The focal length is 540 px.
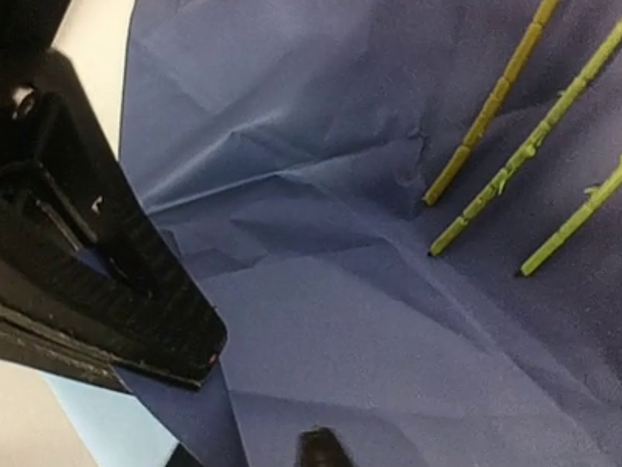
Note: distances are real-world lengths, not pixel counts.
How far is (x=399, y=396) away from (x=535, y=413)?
0.07 metres

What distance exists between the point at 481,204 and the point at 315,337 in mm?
110

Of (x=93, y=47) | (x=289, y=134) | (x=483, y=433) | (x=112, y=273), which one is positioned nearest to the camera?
(x=112, y=273)

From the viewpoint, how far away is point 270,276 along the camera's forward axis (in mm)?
294

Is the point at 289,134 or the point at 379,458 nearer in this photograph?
the point at 379,458

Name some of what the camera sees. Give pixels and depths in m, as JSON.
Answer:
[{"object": "thin green stems", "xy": [594, 65], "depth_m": 0.190}]

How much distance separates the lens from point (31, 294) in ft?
0.25

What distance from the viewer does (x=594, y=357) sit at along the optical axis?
191mm

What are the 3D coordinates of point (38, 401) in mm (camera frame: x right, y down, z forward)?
(-264, 172, 464)

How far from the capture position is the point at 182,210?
34.1cm

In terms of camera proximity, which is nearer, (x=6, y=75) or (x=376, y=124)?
(x=6, y=75)

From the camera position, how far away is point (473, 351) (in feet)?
0.73

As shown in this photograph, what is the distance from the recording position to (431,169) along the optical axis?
0.24 metres

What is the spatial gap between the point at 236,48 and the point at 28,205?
229mm

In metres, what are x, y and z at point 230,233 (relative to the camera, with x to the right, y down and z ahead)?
(-0.048, 0.000, 0.313)

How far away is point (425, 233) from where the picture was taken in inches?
9.36

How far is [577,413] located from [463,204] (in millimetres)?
102

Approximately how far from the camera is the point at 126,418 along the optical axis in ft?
1.16
